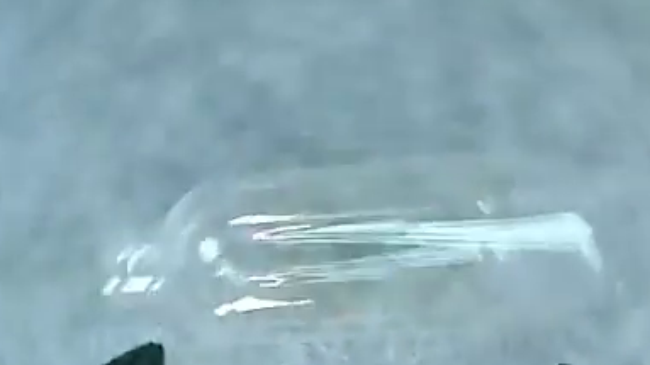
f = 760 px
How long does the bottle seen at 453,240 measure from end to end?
~13.3 centimeters

